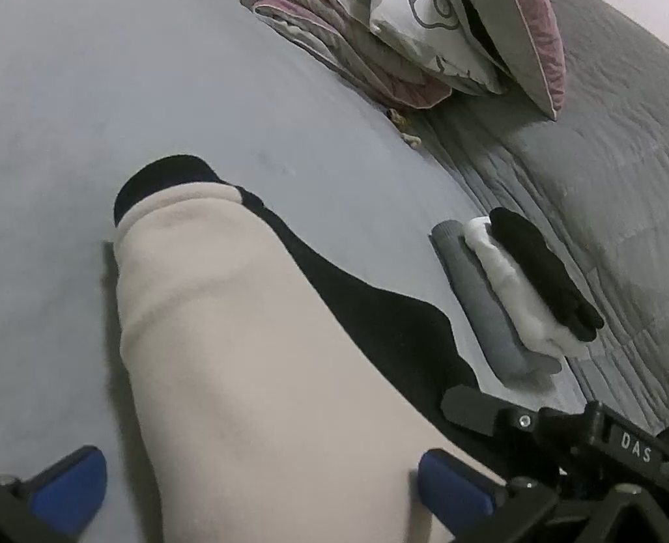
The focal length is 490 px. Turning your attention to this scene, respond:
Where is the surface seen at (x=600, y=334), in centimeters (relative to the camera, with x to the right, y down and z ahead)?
(45.4, 9.0, 73.2)

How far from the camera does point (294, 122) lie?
1.633ft

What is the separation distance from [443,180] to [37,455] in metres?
0.849

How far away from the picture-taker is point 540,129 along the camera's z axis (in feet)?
3.016

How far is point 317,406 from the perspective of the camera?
13.2 centimetres

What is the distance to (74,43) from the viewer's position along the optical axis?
283 mm

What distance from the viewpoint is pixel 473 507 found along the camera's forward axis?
0.328 ft

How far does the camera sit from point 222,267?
15.0 centimetres

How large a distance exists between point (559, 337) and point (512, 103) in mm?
686

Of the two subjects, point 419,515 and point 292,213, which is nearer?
point 419,515

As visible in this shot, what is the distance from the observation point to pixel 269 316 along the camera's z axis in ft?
0.481

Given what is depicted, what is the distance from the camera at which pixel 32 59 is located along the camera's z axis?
0.770 ft

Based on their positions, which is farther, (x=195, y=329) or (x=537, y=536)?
(x=195, y=329)

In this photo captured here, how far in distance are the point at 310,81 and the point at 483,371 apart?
1.595 ft

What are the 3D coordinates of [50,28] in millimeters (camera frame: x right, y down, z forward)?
(-191, -182, 272)

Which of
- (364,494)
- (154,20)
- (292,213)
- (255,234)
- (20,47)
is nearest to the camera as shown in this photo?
(364,494)

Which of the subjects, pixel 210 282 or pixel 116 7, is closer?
pixel 210 282

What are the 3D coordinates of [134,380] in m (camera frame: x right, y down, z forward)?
(-0.059, 0.032, 0.133)

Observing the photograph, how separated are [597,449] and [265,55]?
618 millimetres

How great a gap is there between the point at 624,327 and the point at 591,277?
0.106 m

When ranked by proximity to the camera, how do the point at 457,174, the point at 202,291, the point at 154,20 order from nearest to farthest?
the point at 202,291
the point at 154,20
the point at 457,174

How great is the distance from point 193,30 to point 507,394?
20.16 inches

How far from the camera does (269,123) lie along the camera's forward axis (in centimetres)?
44.0
